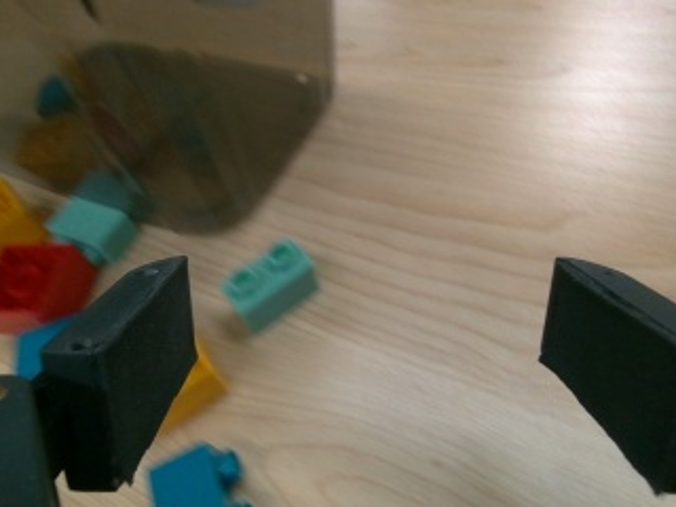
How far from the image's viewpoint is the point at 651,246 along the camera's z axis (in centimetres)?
17.1

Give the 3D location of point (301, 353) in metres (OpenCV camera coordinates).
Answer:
(-0.013, 0.036, 0.164)

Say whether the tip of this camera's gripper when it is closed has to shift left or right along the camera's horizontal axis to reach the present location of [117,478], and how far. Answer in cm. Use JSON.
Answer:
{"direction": "left", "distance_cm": 4.0}

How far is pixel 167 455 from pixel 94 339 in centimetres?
10.2

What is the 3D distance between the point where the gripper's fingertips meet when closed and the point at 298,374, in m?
0.063

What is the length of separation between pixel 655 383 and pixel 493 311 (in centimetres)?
9.8

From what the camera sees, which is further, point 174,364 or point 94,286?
point 94,286

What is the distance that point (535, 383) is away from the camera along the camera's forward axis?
5.84 inches

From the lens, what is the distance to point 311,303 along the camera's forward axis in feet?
0.575

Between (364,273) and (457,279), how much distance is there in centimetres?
3.5

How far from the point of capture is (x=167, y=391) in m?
0.083

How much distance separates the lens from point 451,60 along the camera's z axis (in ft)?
0.828

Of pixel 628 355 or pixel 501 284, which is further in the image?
pixel 501 284

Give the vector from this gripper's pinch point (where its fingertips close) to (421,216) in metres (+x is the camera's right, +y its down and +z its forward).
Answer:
(0.028, -0.022, 0.080)

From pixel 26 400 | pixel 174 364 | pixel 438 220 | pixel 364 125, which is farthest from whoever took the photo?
pixel 364 125

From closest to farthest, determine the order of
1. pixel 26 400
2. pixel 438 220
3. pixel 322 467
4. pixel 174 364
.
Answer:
pixel 26 400, pixel 174 364, pixel 322 467, pixel 438 220

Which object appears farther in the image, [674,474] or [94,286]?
[94,286]

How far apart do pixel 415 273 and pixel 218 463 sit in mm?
95

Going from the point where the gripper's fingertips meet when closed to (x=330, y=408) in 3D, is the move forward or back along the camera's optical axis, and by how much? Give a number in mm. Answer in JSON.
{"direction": "forward", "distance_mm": 39}

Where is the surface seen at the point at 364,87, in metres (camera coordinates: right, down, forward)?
(0.014, -0.090, 0.248)

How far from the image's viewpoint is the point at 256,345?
0.552 ft

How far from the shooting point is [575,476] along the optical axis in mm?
132

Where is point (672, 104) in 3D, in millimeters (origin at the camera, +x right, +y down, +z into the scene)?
(154, -69, 212)

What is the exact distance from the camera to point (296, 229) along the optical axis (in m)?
0.197

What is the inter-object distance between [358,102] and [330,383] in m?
0.150

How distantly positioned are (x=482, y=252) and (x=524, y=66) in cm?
12.3

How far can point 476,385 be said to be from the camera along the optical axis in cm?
15.0
